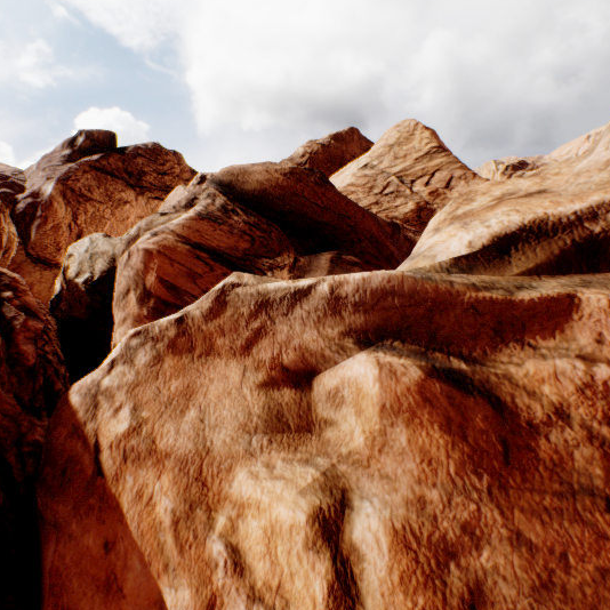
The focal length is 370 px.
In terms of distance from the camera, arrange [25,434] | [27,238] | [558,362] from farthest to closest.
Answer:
[27,238], [25,434], [558,362]

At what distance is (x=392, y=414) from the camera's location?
3.69m

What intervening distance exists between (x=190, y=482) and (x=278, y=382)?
5.22 feet

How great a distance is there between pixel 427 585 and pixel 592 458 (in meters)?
1.74

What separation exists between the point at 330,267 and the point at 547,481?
24.8 feet

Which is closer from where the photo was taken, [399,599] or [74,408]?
[399,599]

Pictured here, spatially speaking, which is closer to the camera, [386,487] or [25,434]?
[386,487]

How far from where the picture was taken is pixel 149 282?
28.0ft

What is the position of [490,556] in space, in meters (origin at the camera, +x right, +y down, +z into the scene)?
(1.51, 2.05, 3.12)

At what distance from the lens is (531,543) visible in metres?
3.10

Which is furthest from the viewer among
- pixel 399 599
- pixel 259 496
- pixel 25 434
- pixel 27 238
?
pixel 27 238

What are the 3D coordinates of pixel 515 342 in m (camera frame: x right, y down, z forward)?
(2.05, 0.36, 3.69)

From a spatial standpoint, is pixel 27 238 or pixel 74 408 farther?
pixel 27 238

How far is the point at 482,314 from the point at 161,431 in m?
4.18

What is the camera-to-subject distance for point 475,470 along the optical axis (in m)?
3.36

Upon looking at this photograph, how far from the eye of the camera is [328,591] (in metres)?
3.41

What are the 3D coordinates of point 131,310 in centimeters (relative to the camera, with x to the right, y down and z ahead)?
(-404, 11, 834)

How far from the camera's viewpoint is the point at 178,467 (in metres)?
4.51

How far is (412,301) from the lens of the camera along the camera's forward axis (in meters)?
4.16

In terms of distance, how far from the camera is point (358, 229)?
469 inches

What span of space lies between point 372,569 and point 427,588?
456 millimetres

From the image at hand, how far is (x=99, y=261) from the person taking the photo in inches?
529

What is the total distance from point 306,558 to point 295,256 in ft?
27.1
